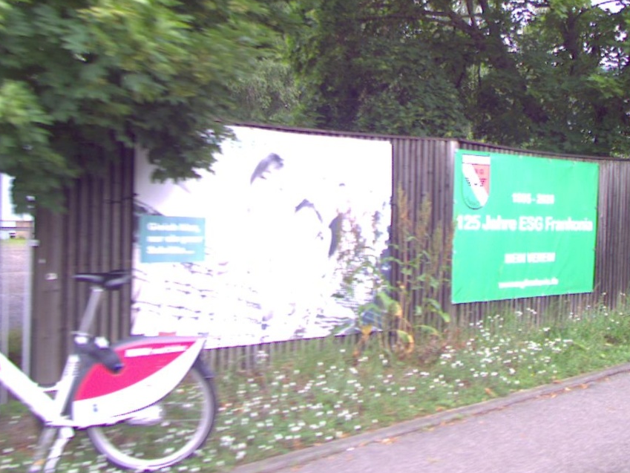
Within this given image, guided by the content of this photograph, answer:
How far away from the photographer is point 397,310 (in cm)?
628

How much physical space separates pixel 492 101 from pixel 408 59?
11.4 ft

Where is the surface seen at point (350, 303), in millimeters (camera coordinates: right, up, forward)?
(311, -558, 6450)

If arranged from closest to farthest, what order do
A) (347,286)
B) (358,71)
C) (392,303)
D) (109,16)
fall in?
(109,16)
(347,286)
(392,303)
(358,71)

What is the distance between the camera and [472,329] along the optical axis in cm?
741

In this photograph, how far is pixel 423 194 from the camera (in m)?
7.06

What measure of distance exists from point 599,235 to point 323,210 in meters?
4.17

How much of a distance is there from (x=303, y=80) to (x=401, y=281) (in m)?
4.81

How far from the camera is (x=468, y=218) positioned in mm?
7447

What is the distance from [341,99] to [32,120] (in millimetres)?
8234

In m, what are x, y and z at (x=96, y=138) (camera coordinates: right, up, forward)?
(-1.30, 0.56, 4.36)

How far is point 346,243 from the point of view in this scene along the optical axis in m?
6.45

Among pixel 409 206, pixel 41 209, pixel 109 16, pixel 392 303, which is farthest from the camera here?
pixel 409 206

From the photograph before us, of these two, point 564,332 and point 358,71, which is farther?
point 358,71

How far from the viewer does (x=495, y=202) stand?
7.65m

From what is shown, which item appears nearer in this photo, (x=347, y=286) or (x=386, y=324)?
(x=347, y=286)

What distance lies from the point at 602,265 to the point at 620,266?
1.28 feet

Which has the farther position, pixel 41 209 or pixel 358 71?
pixel 358 71

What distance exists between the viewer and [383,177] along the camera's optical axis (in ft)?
22.2

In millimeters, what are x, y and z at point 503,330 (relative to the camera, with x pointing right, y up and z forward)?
(1759, -835, 6889)

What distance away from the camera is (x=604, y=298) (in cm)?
805

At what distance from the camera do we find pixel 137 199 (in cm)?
527

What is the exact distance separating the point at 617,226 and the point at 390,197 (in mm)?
3771
